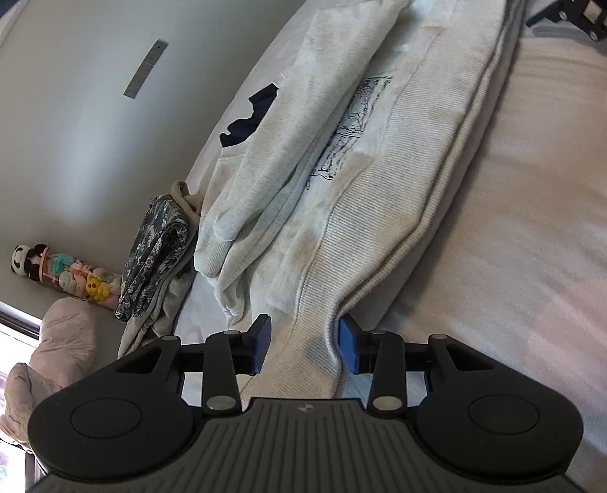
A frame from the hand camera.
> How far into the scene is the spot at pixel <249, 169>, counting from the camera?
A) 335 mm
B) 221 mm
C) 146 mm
A
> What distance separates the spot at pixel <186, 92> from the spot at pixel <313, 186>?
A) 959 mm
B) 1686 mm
B
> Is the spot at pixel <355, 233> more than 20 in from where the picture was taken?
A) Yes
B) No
B
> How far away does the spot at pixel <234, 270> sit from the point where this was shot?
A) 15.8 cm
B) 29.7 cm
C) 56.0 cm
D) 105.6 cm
B
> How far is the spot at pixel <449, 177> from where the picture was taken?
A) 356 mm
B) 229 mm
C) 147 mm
C
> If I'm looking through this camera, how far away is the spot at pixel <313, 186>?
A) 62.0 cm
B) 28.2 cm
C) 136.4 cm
B
